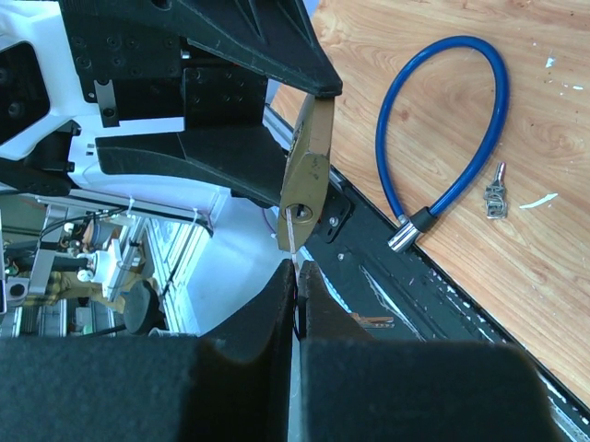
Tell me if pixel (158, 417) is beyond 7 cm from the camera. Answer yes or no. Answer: No
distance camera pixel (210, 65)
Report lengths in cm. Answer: 22.2 cm
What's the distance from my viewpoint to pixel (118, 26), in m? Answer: 0.188 m
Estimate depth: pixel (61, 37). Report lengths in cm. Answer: 19.4 cm
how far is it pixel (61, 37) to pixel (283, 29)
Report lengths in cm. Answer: 10.8 cm
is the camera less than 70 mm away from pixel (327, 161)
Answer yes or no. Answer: No
